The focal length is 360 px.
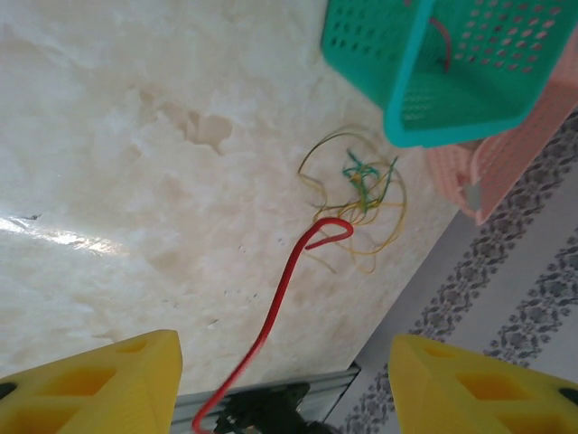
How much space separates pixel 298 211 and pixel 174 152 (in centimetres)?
16.0

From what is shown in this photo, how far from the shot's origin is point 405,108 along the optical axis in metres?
0.27

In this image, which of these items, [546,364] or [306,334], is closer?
[306,334]

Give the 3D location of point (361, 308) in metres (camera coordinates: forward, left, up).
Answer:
(0.629, -0.139, -0.157)

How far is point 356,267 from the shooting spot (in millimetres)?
534

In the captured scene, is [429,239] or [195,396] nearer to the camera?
[195,396]

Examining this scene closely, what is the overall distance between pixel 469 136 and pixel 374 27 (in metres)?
0.14

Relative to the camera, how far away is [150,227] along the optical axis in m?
0.27

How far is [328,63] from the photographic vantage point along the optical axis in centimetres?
30.3

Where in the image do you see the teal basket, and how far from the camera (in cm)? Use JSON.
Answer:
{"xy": [361, 36], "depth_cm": 24.2}

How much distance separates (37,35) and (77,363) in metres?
0.18

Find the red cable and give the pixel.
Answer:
(269,325)

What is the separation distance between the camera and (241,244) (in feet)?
1.14

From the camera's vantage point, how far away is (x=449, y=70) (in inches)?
15.36

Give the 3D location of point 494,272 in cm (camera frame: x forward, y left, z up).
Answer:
(71.0, -42.6, -10.6)

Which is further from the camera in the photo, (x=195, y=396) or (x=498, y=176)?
(x=498, y=176)

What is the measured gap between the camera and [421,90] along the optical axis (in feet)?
1.05

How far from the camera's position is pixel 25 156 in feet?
0.65

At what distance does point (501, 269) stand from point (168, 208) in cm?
68.8
